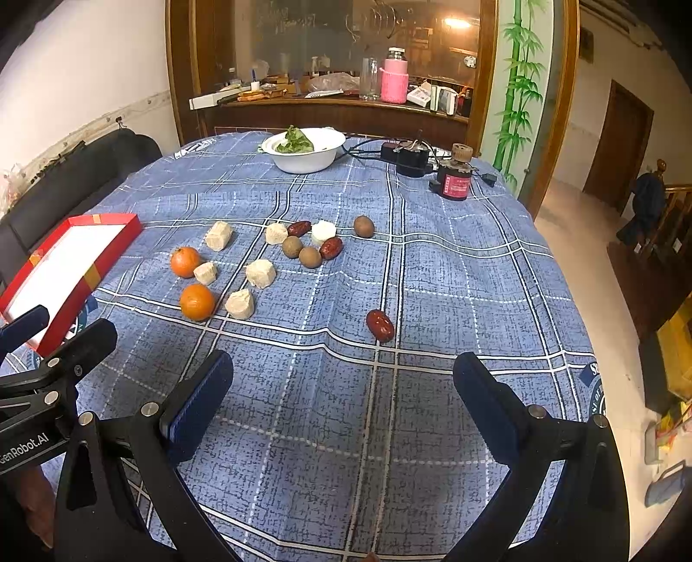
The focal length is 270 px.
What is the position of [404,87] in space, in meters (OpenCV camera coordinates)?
(0.185, -0.577, 0.621)

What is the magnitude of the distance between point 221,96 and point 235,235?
0.978 metres

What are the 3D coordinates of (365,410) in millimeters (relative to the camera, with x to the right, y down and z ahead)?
(16, 88, 167)

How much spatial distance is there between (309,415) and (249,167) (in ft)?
1.547

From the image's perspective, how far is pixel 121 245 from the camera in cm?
28.4

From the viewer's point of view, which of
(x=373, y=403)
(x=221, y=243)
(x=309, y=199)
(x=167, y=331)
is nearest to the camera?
(x=373, y=403)

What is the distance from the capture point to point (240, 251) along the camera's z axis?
0.287m

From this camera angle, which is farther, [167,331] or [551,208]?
[551,208]

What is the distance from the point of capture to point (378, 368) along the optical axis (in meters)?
0.191

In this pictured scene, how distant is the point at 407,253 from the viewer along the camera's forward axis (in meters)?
0.286

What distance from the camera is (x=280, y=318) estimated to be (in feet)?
0.728

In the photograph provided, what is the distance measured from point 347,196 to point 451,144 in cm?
54.3

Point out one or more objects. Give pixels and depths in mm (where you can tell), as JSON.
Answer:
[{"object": "oranges", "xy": [197, 301], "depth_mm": 204}, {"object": "red box", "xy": [110, 255]}, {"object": "small dark jar", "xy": [455, 180], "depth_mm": 367}, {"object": "lone red date", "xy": [379, 325], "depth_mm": 204}]

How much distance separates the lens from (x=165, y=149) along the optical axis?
1.219 meters

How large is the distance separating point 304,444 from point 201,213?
342 mm

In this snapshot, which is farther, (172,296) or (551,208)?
(551,208)

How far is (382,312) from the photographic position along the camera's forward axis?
213mm

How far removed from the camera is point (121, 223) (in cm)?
29.5
